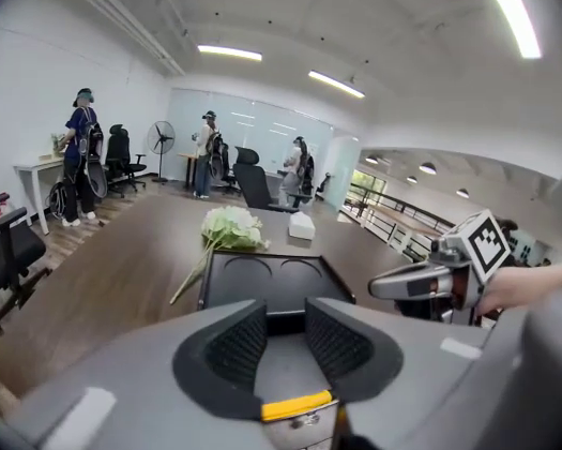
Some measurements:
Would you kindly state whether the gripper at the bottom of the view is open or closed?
The gripper is open.

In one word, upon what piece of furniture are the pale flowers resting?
Table

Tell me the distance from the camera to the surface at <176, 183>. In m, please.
3.24

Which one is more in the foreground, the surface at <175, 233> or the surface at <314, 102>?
surface at <175, 233>

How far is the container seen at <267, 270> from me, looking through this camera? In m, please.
0.28

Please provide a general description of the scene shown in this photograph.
The photograph shows a bright indoor room in which a wooden table holds a black tray, a bunch of pale flowers and a white box. Three people wearing headgear and backpacks stand in the background, near office chairs and a standing fan. At the right, a hand is beside a device bearing a black-and-white square marker.

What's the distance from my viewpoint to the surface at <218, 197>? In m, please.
3.06

